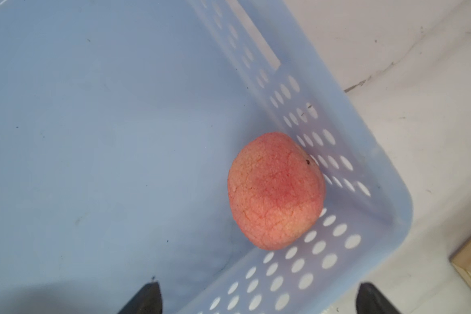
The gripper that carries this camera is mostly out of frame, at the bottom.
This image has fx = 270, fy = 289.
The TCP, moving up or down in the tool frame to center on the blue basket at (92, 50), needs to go 2.4 inches up.
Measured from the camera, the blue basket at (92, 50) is 7.0 inches away.
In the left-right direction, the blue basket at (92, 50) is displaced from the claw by 4.3 inches left.
